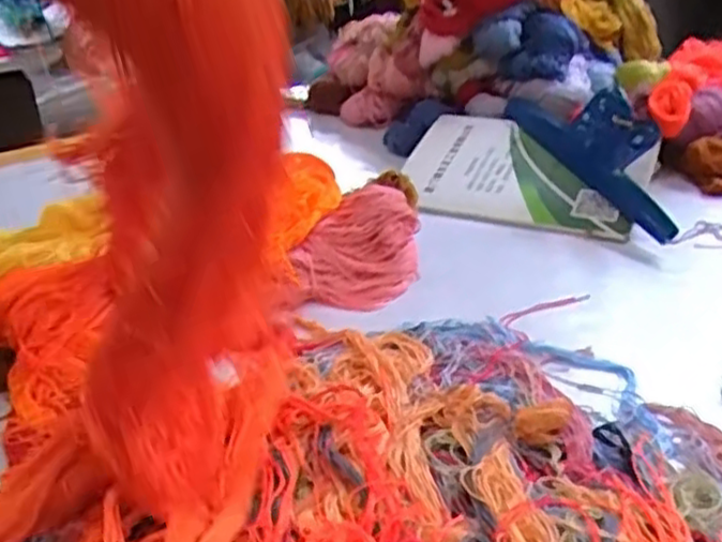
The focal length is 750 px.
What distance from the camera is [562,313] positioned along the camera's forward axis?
731 mm

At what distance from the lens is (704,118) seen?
1032 millimetres

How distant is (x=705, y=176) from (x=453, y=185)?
0.332 m

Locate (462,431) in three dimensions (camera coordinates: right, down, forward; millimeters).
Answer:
(69, 108, 507)

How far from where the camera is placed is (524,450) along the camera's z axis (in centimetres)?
52.4

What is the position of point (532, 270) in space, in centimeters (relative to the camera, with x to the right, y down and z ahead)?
(18.1, -0.1, 78.6)

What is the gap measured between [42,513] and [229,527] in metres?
0.137

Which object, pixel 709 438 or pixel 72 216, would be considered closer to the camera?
pixel 709 438

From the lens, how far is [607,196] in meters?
0.908

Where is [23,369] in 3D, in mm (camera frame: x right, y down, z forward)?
(-284, 82, 628)

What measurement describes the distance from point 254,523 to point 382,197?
1.436 ft

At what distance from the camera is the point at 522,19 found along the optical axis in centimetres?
113.1

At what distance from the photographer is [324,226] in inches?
31.01

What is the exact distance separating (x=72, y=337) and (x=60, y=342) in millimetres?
12

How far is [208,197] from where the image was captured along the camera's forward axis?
0.964ft

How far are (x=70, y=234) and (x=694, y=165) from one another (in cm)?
78.3

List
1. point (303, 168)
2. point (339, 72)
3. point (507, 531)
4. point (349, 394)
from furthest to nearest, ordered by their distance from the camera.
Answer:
point (339, 72)
point (303, 168)
point (349, 394)
point (507, 531)

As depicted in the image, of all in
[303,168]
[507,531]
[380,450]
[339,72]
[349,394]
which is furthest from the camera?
[339,72]

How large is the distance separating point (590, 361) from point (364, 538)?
298 millimetres

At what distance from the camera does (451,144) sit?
1.049m

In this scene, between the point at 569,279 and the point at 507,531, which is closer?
the point at 507,531

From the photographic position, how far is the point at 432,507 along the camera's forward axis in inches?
17.63

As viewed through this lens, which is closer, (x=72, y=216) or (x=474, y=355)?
(x=474, y=355)
